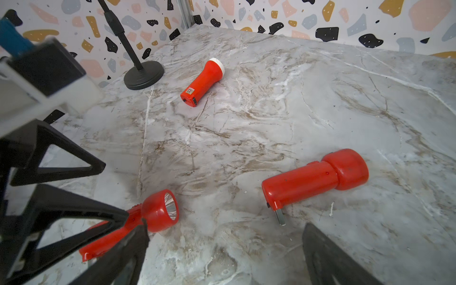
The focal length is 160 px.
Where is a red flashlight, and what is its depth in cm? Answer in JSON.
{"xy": [341, 171], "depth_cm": 18.9}
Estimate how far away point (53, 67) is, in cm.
11.8
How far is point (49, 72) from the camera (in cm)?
11.7
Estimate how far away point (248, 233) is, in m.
0.204
